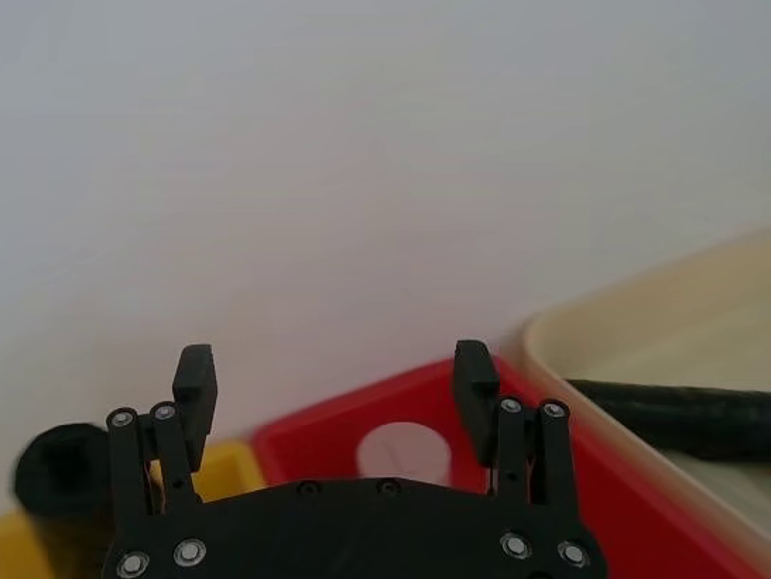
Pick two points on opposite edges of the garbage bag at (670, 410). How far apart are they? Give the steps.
True span: about 4.4 cm
Edges: (668, 449), (672, 387)
Span in pixels = sqrt((672 - 668)^2 + (449 - 387)^2) = 62 px
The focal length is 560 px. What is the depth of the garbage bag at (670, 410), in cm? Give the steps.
Depth = focal length * true span / span in pixels = 560 * 4.4 / 62 = 39.7 cm
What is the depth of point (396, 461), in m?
0.302
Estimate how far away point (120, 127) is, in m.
0.243
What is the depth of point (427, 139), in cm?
31.7
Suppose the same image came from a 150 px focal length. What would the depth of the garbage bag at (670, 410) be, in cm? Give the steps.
Depth = focal length * true span / span in pixels = 150 * 4.4 / 62 = 10.6 cm
